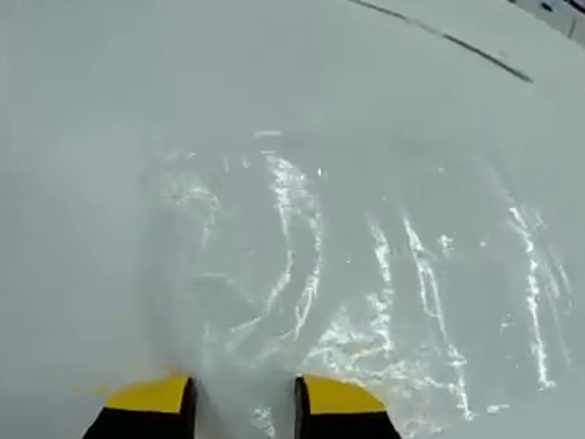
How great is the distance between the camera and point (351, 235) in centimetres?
17.2

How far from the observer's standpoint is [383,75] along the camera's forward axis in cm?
27.3

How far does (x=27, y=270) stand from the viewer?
134 mm

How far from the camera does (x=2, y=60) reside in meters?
0.248

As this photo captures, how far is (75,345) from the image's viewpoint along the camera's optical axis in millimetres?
120

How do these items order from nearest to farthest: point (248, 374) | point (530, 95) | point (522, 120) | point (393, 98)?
point (248, 374), point (393, 98), point (522, 120), point (530, 95)

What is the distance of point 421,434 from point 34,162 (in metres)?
0.256

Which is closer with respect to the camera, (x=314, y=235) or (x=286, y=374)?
(x=286, y=374)

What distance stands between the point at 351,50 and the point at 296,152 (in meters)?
0.157

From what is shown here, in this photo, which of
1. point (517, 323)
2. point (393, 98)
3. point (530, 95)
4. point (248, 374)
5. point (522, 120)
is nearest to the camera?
point (248, 374)

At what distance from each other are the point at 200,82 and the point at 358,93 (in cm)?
11.8

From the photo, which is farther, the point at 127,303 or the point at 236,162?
the point at 236,162

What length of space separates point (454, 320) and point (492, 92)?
258 mm

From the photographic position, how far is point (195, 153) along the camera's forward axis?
192mm

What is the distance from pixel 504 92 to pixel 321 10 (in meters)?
0.224

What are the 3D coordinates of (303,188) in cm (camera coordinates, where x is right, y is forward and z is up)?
(0.6, 18.6, 1.6)

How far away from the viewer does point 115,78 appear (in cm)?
23.2

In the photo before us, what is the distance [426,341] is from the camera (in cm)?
14.4

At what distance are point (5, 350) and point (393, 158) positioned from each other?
0.774 feet

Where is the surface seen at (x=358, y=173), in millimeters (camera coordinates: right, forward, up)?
(38, 198, 26)

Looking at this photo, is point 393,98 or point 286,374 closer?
point 286,374

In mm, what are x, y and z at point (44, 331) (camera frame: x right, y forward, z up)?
(-107, 119, -52)

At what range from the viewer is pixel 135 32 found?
0.933 feet
